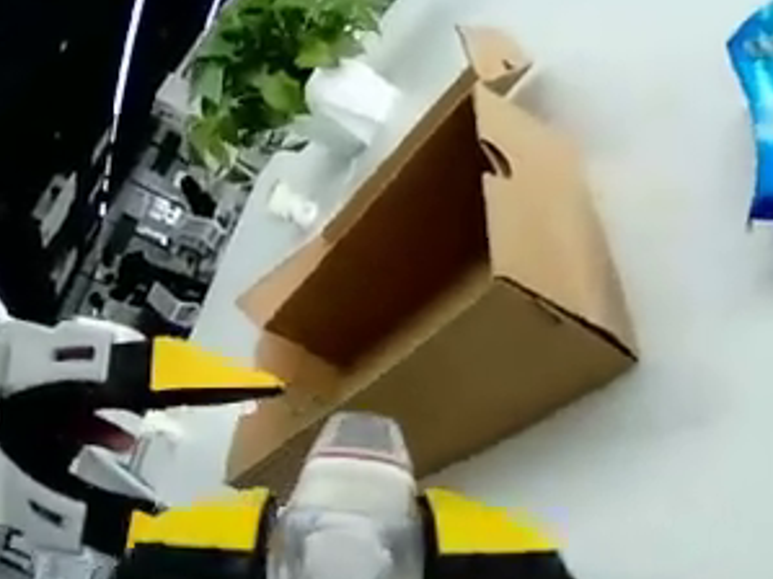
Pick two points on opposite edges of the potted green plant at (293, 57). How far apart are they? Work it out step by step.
True size ≈ 23.0 cm
Endpoints: (191, 65), (359, 52)
Apparent size = √((359 − 191)² + (65 − 52)²) = 169 px
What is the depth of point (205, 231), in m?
5.468
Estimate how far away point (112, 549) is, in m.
0.163
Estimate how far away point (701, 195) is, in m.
0.221
